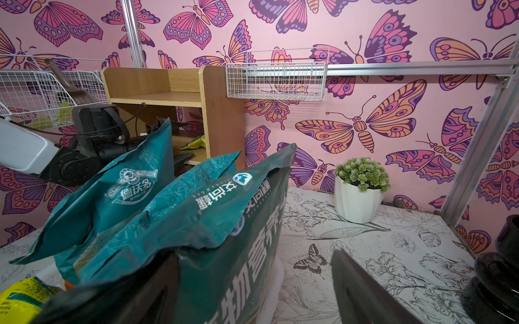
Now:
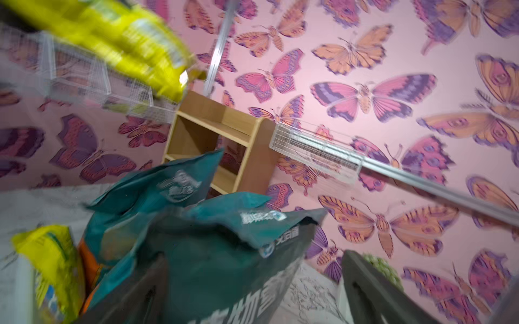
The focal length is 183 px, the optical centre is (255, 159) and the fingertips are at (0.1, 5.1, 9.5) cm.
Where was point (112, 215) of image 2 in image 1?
[73, 247]
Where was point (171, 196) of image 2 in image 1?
[128, 200]
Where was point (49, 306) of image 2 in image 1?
out of view
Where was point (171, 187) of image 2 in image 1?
[122, 191]
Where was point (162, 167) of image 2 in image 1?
[99, 175]
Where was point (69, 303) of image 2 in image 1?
out of view
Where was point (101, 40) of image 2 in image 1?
out of view
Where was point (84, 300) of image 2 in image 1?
out of view
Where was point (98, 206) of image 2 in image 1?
[40, 251]
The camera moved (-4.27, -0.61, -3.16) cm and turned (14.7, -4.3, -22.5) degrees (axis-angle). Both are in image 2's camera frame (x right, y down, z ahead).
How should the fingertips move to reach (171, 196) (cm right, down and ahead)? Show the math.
Match in image 1: (128, 200)
Lens distortion: small
With the camera's turn undone = (128, 200) rotated by (-14.7, 4.3, 22.5) degrees = (126, 197)
Disparity in x = 126 - 171 = -45 px
Pixels from centre = 126 - 255 = -129 px
Depth = (focal length * move right - pixels from centre * move ahead) / disparity = (183 * (-4.27) - (-129) * (-3.16)) / (-45) = (-781.41 - 407.64) / (-45) = -1189.05 / (-45) = 26.4 cm
Right of the camera ~ -12.0 cm
Down from the camera ~ 5.1 cm
From the fingertips = (right, down, depth) - fingertips = (-12.0, 5.1, 26.4) - (0.1, 5.1, 9.5) = (-12.1, 0.0, 16.9) cm
Between the fingers? no
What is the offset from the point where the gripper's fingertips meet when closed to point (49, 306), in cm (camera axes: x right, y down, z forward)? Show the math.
Match in image 1: out of view, so can't triangulate
Depth by eye ~ 19.4 cm
Right of the camera ~ -21.9 cm
Down from the camera ~ 14.7 cm
From the fingertips = (right, down, depth) - fingertips = (-21.9, 14.7, 19.4) - (0.1, 5.1, 9.5) = (-22.0, 9.6, 9.9) cm
Between the fingers? no
